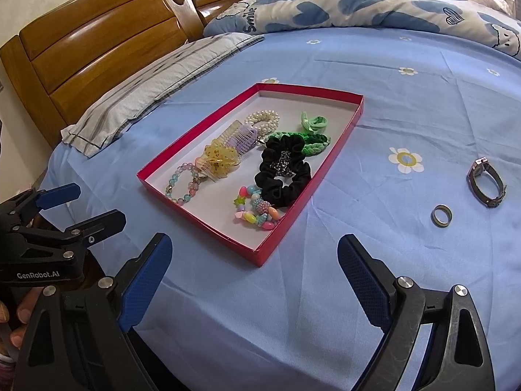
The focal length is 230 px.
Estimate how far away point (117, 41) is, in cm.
71.9
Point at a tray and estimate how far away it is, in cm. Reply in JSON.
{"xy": [212, 210], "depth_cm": 24.3}
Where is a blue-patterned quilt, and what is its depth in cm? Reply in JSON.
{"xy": [387, 6], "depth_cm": 56.1}
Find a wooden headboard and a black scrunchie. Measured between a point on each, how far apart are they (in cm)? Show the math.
Wooden headboard: at (88, 44), depth: about 62.7 cm
Black scrunchie: at (279, 195), depth: about 21.3 cm
Gap in the image plane: about 89.2 cm
Depth gap = 62.7 - 21.3 = 41.4 cm
Total distance = sqrt(gap in the image plane^2 + depth gap^2) = sqrt(89.2^2 + 41.4^2) = 98.3 cm
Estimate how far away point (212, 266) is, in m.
0.191
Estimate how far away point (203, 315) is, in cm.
15.7
